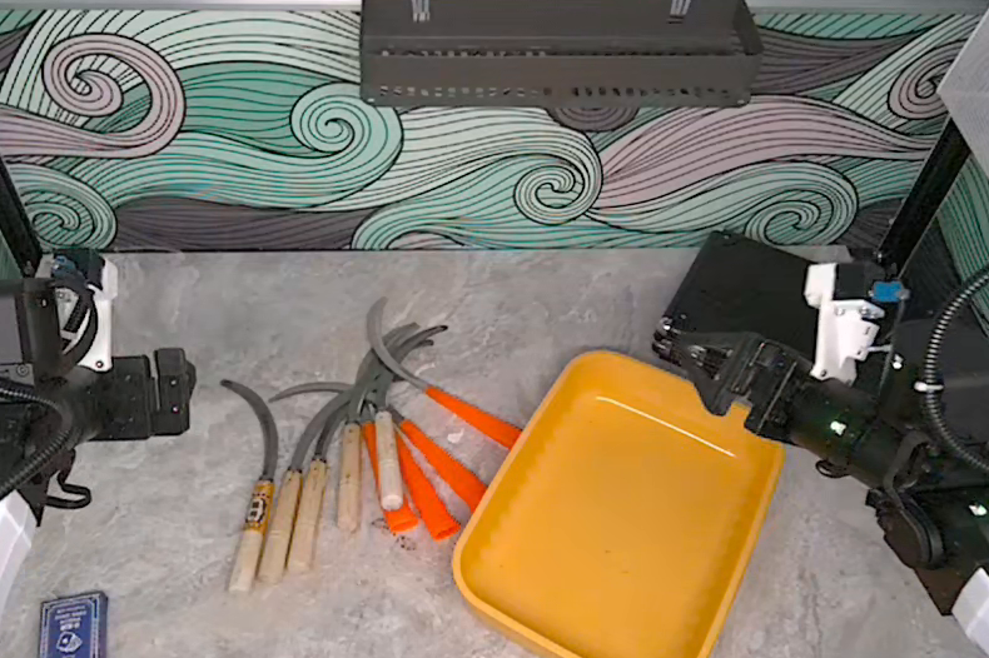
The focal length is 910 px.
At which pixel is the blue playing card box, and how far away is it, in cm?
(74, 627), 88.4 cm
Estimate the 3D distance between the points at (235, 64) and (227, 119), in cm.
7.5
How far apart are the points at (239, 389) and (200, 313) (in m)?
0.140
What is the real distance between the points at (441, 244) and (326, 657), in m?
0.596
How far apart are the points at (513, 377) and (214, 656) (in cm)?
46.4
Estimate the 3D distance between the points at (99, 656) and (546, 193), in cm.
76.6
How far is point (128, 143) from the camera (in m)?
1.152
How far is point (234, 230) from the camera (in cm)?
123.6
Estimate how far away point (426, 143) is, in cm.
114.9
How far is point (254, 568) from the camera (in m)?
0.927
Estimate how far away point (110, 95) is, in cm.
109.6
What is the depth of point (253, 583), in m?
0.925
